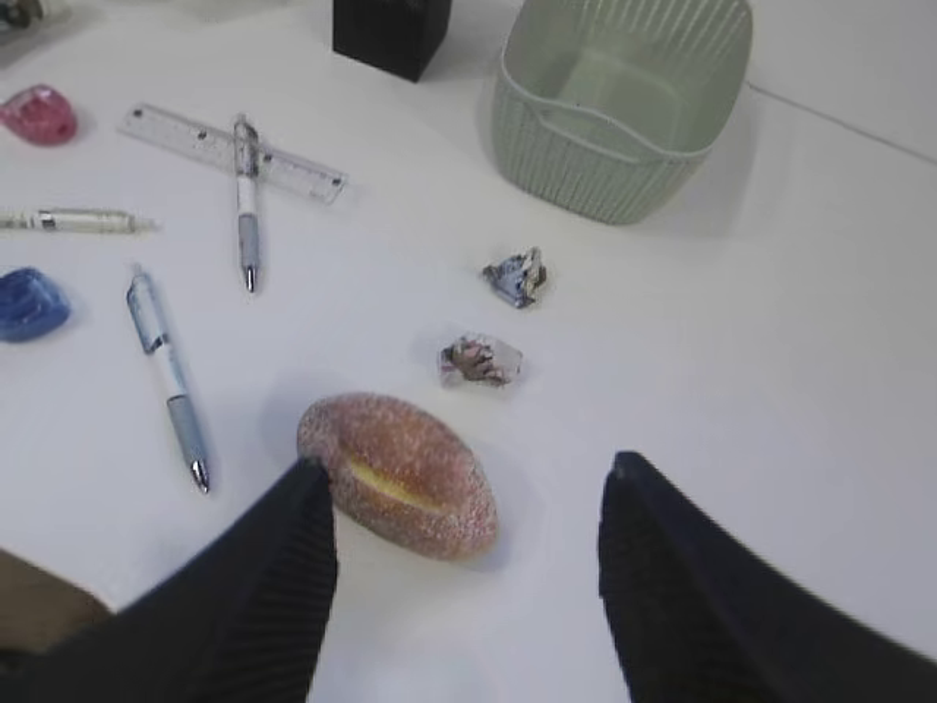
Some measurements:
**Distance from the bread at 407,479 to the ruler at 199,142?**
29.2 cm

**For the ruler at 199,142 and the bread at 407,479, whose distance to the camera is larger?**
The ruler

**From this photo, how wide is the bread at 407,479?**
5.9 cm

